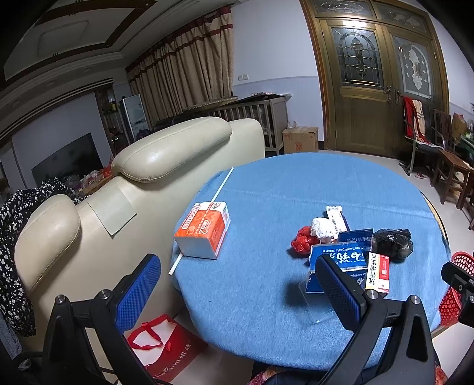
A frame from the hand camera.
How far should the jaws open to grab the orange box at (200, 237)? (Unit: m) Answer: About 0.111 meters.
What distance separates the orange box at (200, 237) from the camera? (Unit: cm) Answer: About 40.5 centimeters.
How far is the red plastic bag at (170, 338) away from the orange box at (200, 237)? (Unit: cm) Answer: About 52.6 centimeters.
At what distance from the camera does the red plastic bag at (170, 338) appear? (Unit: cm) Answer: About 54.3 centimeters.
